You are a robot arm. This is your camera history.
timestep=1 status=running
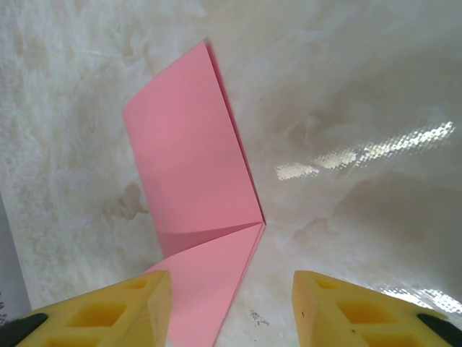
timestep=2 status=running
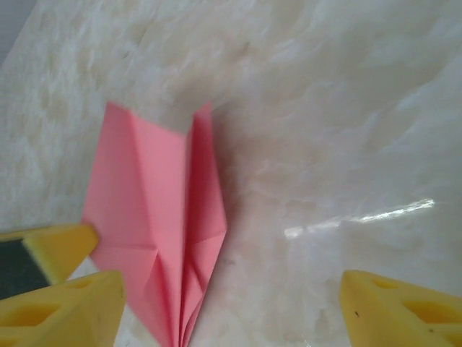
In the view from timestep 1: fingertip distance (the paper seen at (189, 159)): 0.09 metres
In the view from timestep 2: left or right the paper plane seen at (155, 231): Left
